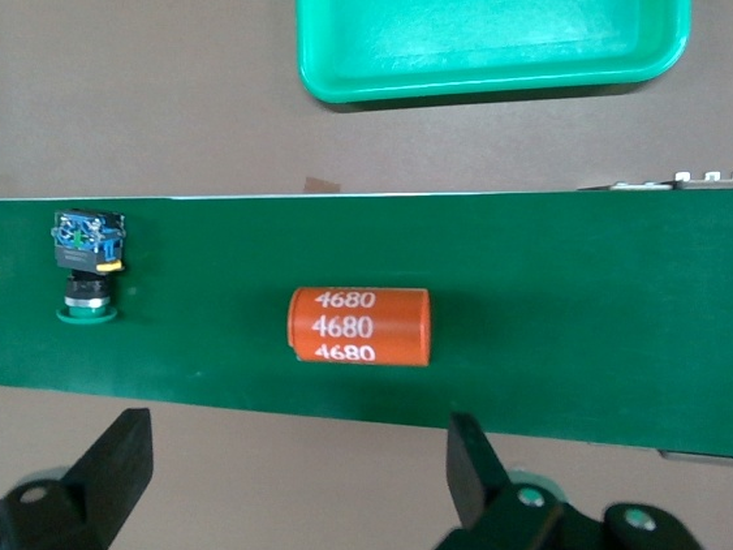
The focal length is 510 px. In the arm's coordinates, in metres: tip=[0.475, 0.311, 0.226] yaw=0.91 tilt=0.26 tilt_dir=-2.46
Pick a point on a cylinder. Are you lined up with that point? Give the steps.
Cylinder: at (341, 325)
Where the gripper would land: (364, 345)
Offset right in the image ≈ -0.012 m
Offset up in the image ≈ 0.009 m
Image right, in the arm's axes = (cos(yaw), sin(yaw)) = (cos(0.91), sin(0.91)) = (0.614, 0.790)
Image up, in the arm's axes = (-sin(yaw), cos(yaw)) = (-0.790, 0.614)
Move = offset right × image right + offset up × image up = -0.012 × (0.614, 0.790) + 0.009 × (-0.790, 0.614) = (-0.014, -0.004) m
Target = tip + move = (0.475, 0.311) + (-0.014, -0.004) = (0.461, 0.307) m
Length of the move = √((-0.014)² + (-0.004)²) = 0.015 m
Lined up (within 0.02 m)? 0.015 < 0.02, so yes
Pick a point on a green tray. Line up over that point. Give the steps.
Green tray: at (410, 11)
Where the gripper would land: (364, 345)
Offset right in the image ≈ 0.011 m
Offset up in the image ≈ 0.215 m
Image right, in the arm's axes = (cos(yaw), sin(yaw)) = (cos(0.91), sin(0.91)) = (0.614, 0.790)
Image up, in the arm's axes = (-sin(yaw), cos(yaw)) = (-0.790, 0.614)
Move = offset right × image right + offset up × image up = 0.011 × (0.614, 0.790) + 0.215 × (-0.790, 0.614) = (-0.163, 0.141) m
Target = tip + move = (0.475, 0.311) + (-0.163, 0.141) = (0.312, 0.452) m
Length of the move = √((-0.163)² + 0.141²) = 0.216 m
Lined up before the move (within 0.02 m)? 0.216 ≥ 0.02, so no
